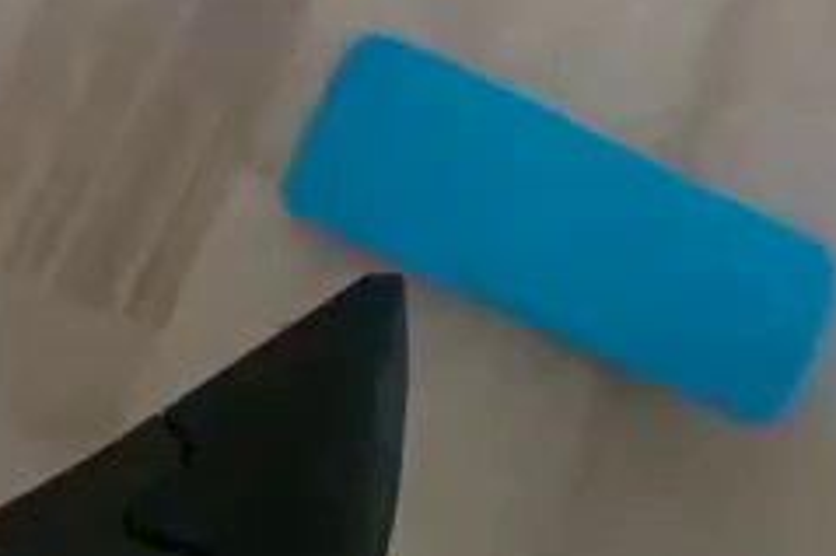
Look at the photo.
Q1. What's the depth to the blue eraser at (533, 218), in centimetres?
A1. 12.2 cm

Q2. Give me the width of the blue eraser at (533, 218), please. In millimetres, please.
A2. 21 mm

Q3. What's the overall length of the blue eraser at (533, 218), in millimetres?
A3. 61 mm

